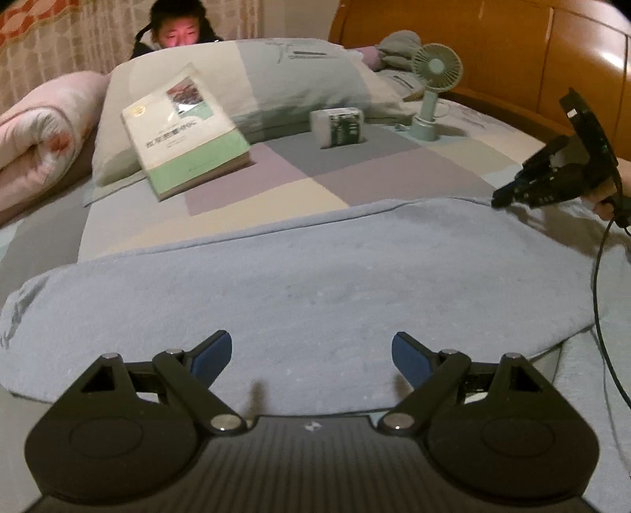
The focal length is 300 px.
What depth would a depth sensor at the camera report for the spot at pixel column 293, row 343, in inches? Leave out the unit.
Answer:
8.3
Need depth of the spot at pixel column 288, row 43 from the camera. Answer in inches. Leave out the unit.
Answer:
20.6
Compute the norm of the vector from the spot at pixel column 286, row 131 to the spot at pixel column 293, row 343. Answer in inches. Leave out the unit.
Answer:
17.8
